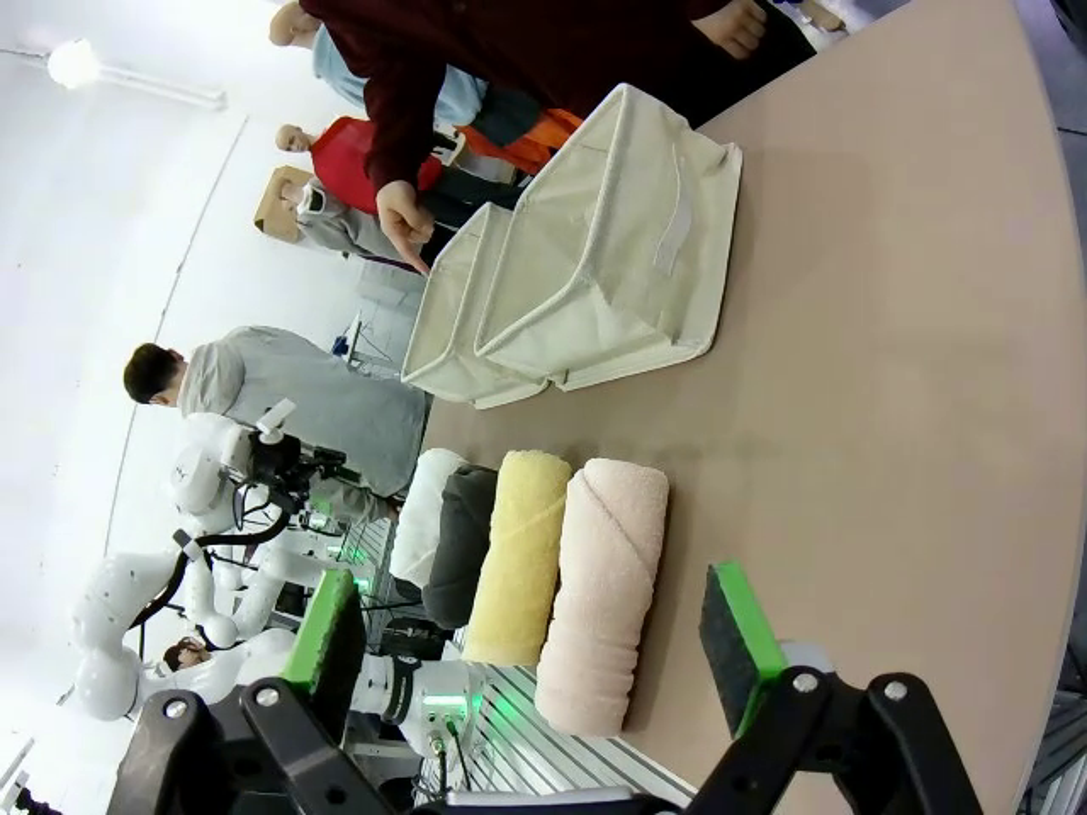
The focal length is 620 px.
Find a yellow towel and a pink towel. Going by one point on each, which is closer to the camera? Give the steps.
Yellow towel: pixel (512, 612), depth ≈ 57.8 cm
Pink towel: pixel (617, 500), depth ≈ 46.1 cm
Comparison: 46.1 < 57.8
Closer: pink towel
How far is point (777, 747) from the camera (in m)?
0.078
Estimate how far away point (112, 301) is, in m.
3.854
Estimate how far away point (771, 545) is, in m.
0.380
